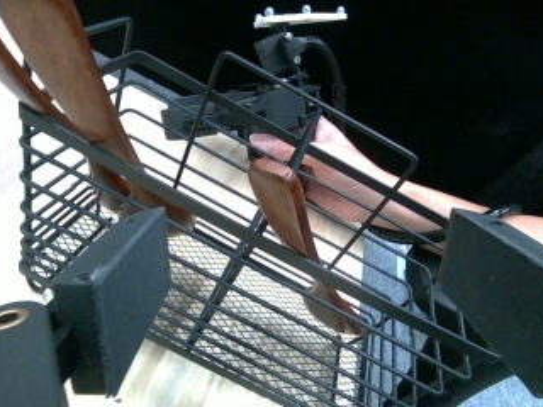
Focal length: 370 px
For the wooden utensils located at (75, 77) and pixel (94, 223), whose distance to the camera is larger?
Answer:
That would be pixel (94, 223).
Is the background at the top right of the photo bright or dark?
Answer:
Very dark, almost black
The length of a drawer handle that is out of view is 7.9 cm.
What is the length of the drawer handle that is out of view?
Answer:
The drawer handle is 7.9 cm long.
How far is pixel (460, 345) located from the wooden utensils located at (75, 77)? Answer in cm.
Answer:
Estimated: 15.6 cm.
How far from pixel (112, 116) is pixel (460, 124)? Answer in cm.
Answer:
About 121.2 cm apart.
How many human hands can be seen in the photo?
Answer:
One human hand can be seen.
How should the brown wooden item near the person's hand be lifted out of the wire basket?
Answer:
Grip it firmly by its handle and lift it slowly so it doesn't catch on the wires.
